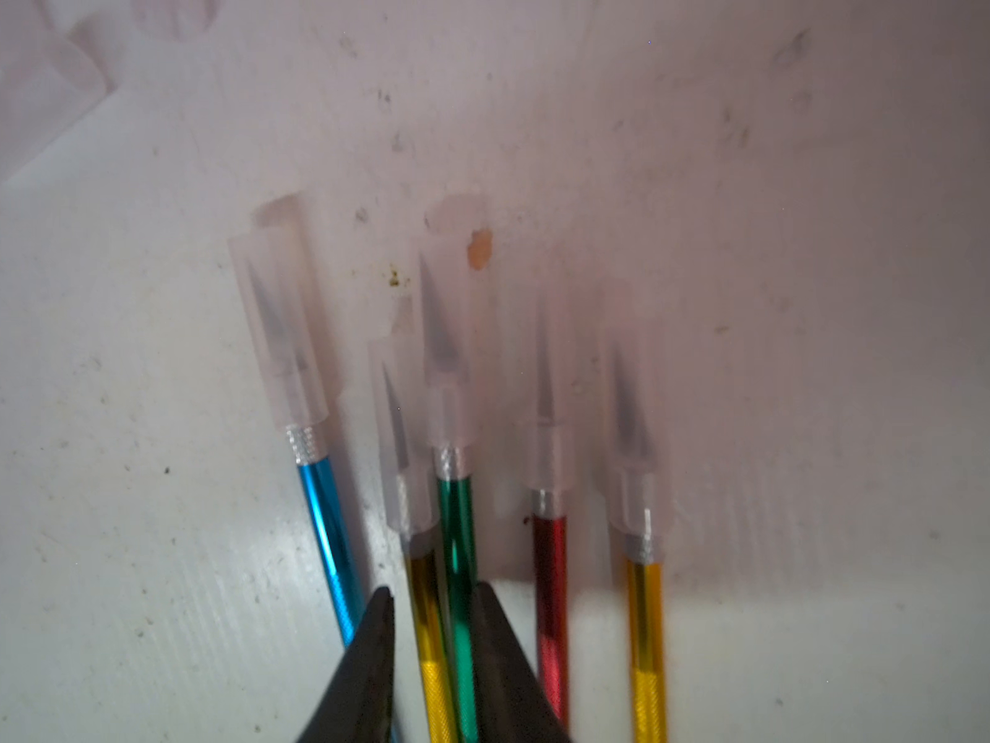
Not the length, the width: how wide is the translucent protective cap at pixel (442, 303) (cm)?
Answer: 1.1
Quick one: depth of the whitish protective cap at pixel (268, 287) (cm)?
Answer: 10.0
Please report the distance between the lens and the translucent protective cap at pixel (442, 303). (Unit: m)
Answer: 0.095
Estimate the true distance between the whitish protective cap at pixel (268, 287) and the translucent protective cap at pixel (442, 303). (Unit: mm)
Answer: 42
